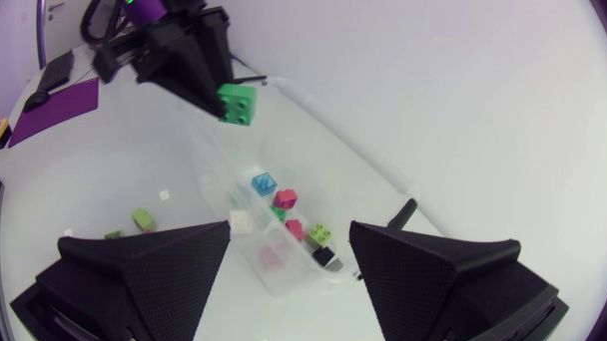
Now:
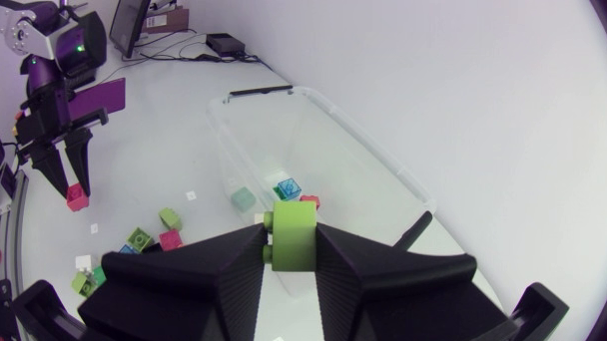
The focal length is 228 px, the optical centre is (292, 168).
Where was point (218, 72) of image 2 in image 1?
hidden
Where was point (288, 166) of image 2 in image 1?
[262, 160]
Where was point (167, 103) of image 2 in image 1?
[139, 101]
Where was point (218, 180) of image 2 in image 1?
[191, 178]
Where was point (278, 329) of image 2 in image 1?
[262, 331]
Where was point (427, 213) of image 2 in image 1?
[411, 201]
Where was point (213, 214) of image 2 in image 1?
[187, 214]
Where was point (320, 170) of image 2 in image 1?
[296, 164]
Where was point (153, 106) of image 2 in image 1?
[125, 105]
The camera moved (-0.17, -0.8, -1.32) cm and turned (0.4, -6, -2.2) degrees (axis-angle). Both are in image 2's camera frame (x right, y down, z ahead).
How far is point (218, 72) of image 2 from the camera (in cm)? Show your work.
Match in image 1: hidden, so can't triangulate
Depth ≈ 75.2 cm
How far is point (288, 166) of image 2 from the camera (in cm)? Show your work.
Match in image 1: (262, 160)
Lens distortion: small
Without the rotation = (262, 160) rotated by (-0.4, 6, 2.2) degrees = (286, 161)
Disparity in y = 161 - 166 = -5 px, too small to triangulate
Depth ≈ 45.2 cm
